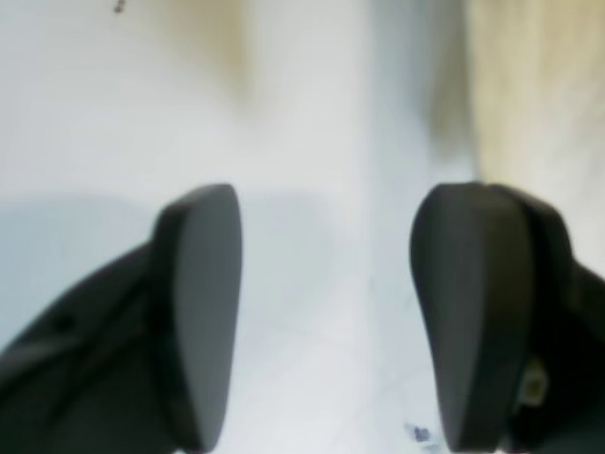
- real distance pixel 251,161 to pixel 273,186: 0.7 cm
- pixel 273,186 depth estimate: 14.2 cm
- range to pixel 479,171: 13.6 cm
- pixel 42,192 camera distance: 14.8 cm
- pixel 485,69 distance from lens: 13.3 cm
- camera-to-pixel 223,9 distance: 13.6 cm
